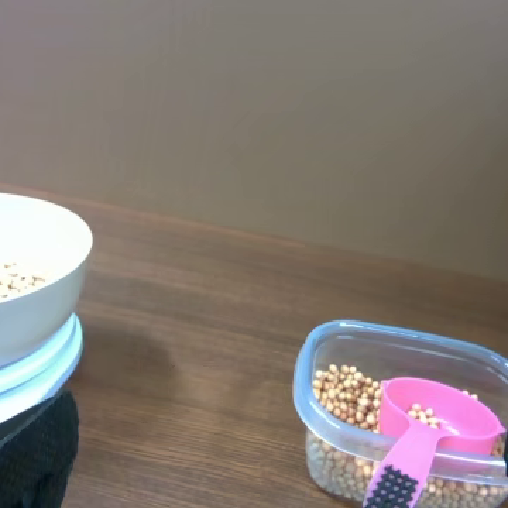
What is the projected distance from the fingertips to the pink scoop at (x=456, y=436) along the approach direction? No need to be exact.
12cm
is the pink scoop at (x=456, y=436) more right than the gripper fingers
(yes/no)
yes
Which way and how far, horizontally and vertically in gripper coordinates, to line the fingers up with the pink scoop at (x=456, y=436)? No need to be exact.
right: 9cm, down: 13cm
